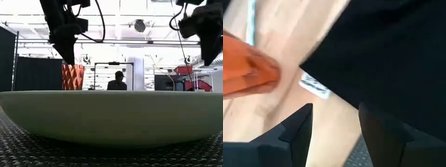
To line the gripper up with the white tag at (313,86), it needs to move 24 millimeters left.
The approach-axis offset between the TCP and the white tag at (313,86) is 140 millimeters.
